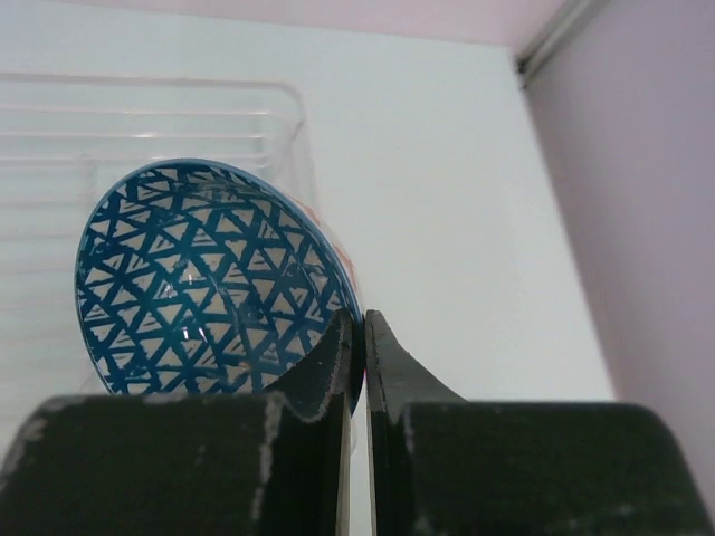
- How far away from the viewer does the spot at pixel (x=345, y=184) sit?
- About 0.482 metres.
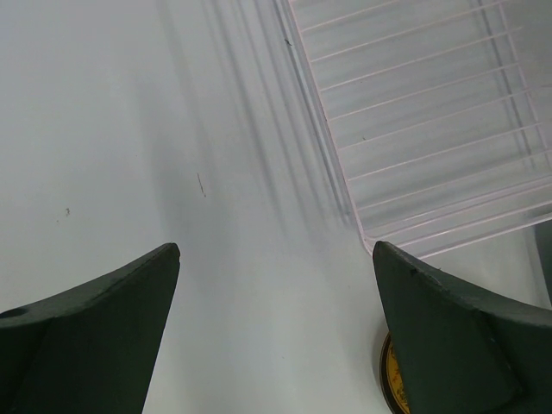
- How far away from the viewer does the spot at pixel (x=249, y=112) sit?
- About 0.336 metres.
